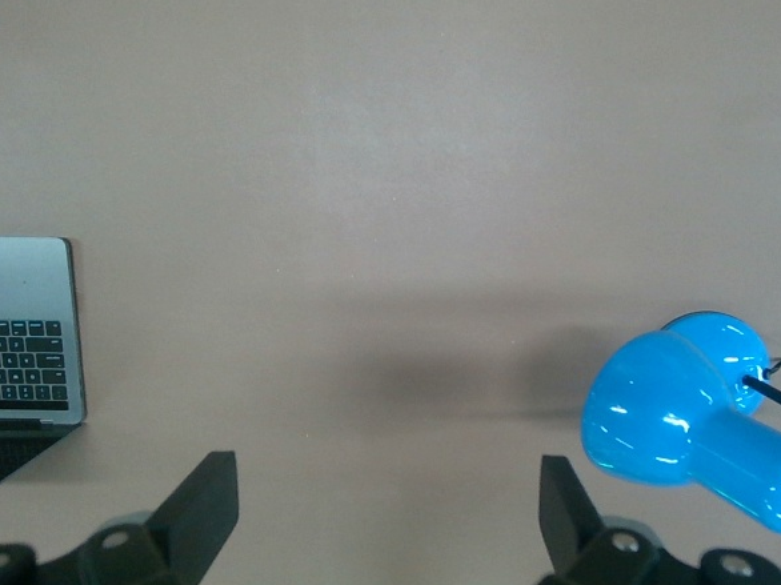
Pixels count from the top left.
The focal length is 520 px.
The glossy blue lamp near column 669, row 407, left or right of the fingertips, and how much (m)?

0.17 m to the right

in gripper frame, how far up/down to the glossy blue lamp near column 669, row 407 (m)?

0.04 m down

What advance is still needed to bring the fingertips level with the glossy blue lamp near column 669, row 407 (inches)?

roughly 6 in

